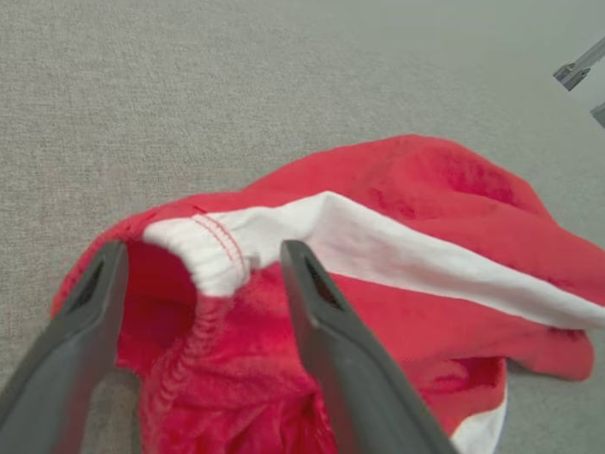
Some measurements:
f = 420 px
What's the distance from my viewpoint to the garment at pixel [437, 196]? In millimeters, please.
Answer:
Approx. 217 millimeters.
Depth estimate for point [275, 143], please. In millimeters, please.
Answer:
Approx. 244 millimeters.
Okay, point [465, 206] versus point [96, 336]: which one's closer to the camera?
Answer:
Point [96, 336].
